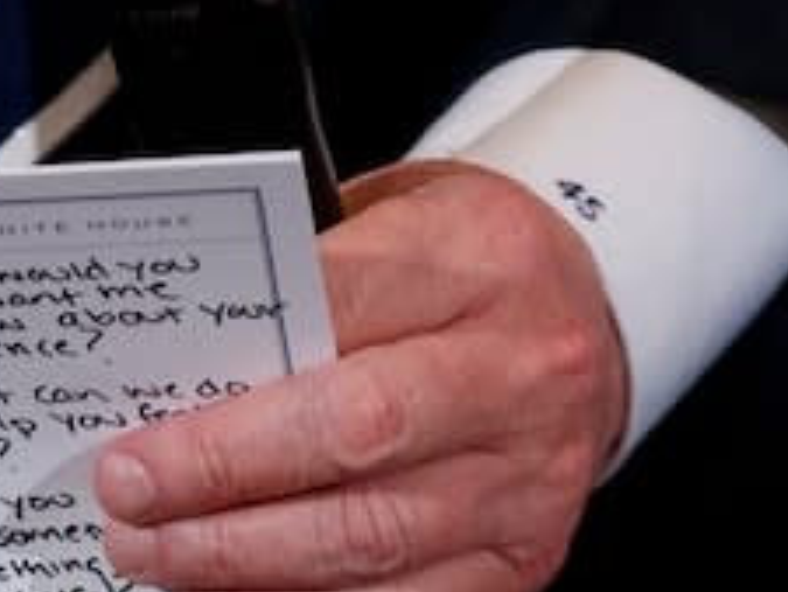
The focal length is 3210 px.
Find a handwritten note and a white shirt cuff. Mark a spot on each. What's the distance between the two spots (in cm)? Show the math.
Handwritten note: at (12, 562), depth ≈ 62.2 cm
White shirt cuff: at (646, 201), depth ≈ 71.2 cm
Gap in the image plane ≈ 15.7 cm
Depth gap = 71.2 − 62.2 = 9.0 cm
Total distance = √(gap in the image plane² + depth gap²) = √(15.7² + 9.0²) = 18.1 cm
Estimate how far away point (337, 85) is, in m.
0.82
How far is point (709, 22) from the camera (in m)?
0.73
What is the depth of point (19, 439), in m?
0.61
